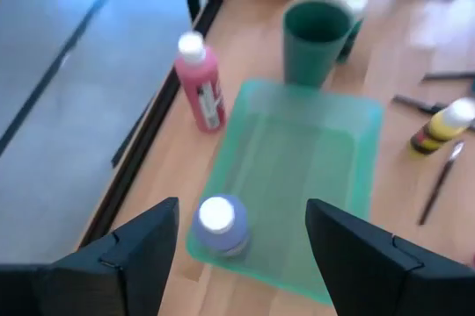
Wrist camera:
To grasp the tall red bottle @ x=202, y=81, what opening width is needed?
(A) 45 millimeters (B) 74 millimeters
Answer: A
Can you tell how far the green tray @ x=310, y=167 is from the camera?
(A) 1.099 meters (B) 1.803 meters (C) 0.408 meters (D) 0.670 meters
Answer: C
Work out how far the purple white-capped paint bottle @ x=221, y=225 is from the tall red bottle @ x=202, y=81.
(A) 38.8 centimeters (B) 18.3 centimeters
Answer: B
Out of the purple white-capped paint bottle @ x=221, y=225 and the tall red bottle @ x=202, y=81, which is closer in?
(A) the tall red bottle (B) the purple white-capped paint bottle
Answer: B
